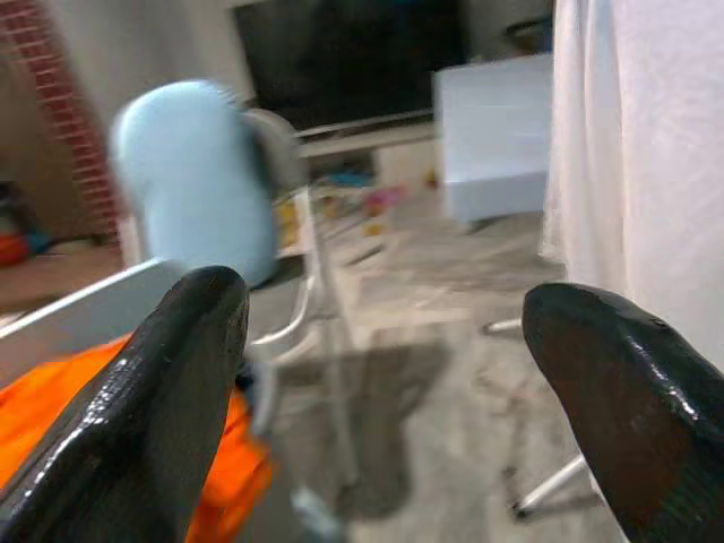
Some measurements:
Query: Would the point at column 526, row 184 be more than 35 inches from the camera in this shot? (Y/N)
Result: N
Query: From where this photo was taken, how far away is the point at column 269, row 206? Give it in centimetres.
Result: Approximately 95.1 centimetres
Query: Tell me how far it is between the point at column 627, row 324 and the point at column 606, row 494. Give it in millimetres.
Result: Approximately 29 millimetres
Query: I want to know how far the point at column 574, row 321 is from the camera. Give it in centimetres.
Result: Approximately 8.5 centimetres
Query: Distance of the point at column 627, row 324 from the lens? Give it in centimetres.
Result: Approximately 7.4 centimetres
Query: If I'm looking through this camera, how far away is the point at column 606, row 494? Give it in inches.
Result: Approximately 3.0 inches
